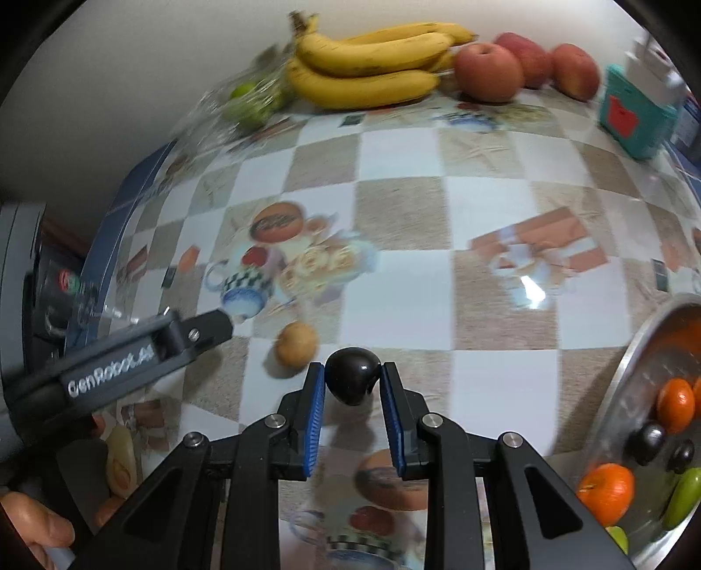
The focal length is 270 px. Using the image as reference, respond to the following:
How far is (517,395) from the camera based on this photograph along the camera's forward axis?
12.0 centimetres

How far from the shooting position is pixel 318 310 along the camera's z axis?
6.76 inches

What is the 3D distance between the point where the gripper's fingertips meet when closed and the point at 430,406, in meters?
0.048

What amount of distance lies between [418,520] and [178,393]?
20.4cm

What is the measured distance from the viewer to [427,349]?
0.473ft

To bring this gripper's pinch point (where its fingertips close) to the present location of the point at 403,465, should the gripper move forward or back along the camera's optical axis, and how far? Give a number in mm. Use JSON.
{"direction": "back", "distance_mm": 64}

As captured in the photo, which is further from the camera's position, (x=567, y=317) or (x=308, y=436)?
(x=567, y=317)

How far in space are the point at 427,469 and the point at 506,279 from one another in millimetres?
121

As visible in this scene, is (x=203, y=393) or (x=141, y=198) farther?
(x=141, y=198)

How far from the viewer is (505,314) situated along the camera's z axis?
5.34 inches

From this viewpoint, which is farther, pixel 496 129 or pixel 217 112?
pixel 217 112

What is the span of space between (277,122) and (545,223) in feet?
1.012

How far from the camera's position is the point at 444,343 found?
14.2cm

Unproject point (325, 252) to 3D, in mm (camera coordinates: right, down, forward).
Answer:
(-16, -34, 183)

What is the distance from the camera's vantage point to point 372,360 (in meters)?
0.118

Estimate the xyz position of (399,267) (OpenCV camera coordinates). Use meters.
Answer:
(0.031, -0.021, 0.164)

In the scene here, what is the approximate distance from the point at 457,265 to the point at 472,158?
0.312 ft

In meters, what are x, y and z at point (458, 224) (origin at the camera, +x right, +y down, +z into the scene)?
(0.071, -0.050, 0.160)

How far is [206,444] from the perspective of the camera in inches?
2.52

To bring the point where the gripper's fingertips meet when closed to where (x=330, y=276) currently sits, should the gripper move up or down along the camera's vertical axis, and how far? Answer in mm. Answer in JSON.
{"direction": "up", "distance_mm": 53}

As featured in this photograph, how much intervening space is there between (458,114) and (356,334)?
0.219 metres

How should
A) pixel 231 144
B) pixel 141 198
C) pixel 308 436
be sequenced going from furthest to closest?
1. pixel 141 198
2. pixel 231 144
3. pixel 308 436

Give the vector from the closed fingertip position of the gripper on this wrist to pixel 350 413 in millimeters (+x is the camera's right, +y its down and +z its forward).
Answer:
(0, 28, 16)

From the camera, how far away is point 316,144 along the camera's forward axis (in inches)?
8.83

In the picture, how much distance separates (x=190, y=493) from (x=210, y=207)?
0.271 m

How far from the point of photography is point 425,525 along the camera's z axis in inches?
4.29

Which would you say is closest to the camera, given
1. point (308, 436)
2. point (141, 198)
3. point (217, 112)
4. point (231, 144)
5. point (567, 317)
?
point (308, 436)
